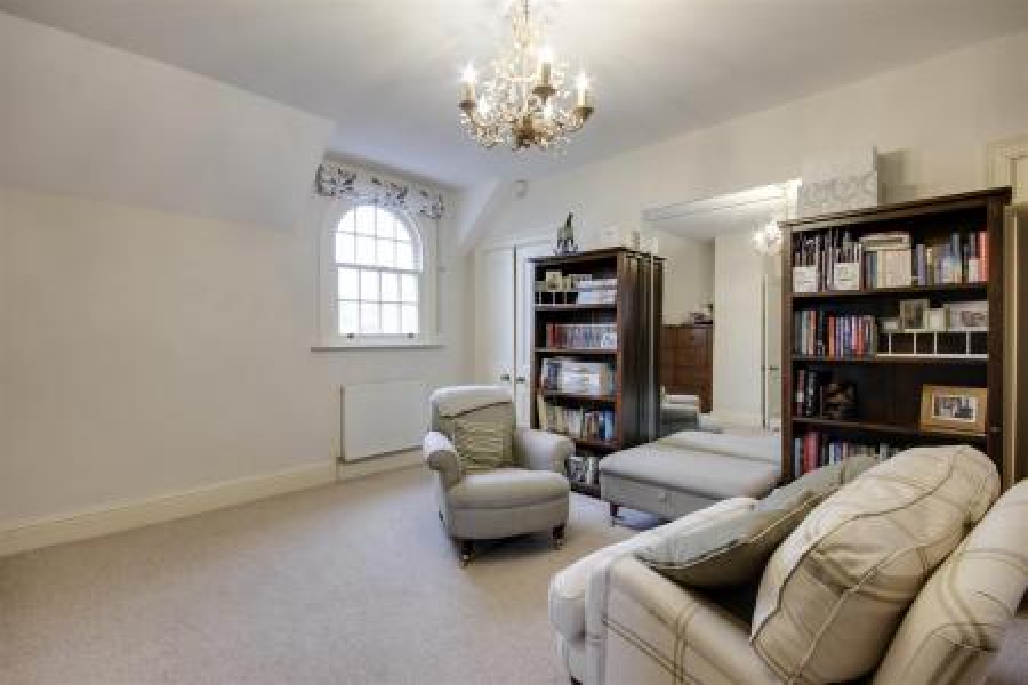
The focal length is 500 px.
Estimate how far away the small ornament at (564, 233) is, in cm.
397.1
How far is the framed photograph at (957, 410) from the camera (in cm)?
240.1
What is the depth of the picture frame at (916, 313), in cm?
255.7
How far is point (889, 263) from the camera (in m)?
2.53
